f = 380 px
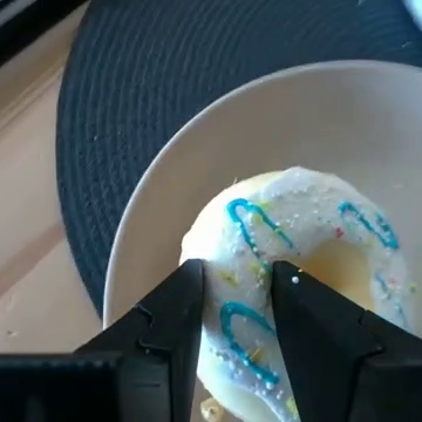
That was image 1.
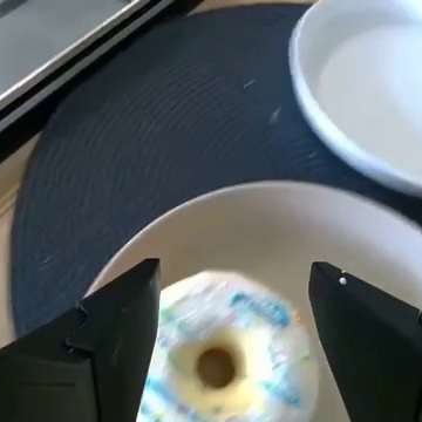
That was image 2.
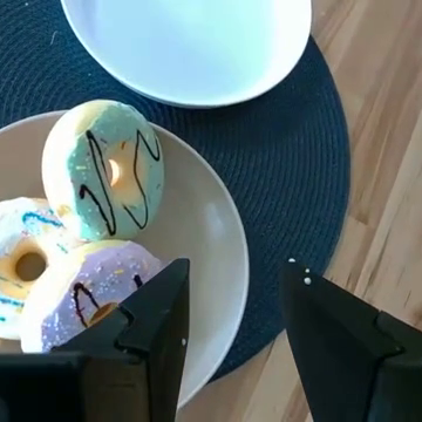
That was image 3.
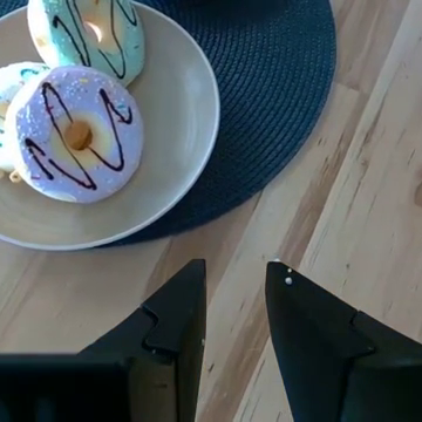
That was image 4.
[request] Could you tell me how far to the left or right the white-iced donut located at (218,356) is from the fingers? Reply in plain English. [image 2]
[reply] Close to 0.6 centimetres to the left.
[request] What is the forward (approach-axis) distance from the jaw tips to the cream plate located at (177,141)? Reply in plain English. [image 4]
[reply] 18.2 centimetres more.
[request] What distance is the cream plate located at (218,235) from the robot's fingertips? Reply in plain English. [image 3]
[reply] Estimated at 15.1 centimetres.
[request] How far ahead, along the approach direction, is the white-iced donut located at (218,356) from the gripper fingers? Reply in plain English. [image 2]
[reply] About 2.9 centimetres.
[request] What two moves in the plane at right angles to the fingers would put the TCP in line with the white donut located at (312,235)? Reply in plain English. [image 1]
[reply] That's 1.9 centimetres to the right and 1.3 centimetres up.
